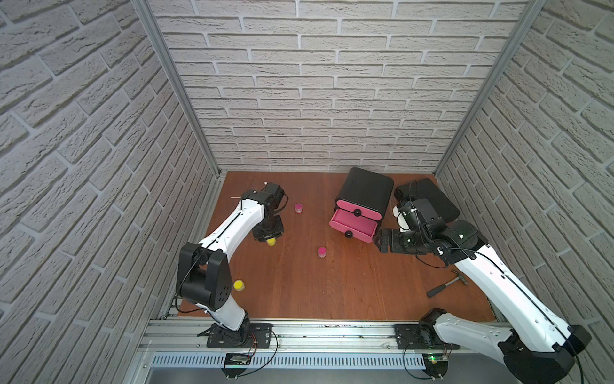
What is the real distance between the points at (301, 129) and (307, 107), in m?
0.113
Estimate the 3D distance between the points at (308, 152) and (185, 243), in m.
0.697
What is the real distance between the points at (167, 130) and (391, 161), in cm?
101.9
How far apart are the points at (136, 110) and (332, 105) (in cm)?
68.6
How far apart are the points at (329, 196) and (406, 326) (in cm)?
60.8
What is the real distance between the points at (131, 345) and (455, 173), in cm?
142.1
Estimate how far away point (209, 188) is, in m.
1.208
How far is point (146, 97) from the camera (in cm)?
74.7
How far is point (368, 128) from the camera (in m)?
1.070
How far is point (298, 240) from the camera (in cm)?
97.9
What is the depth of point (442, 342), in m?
0.642
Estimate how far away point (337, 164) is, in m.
1.236
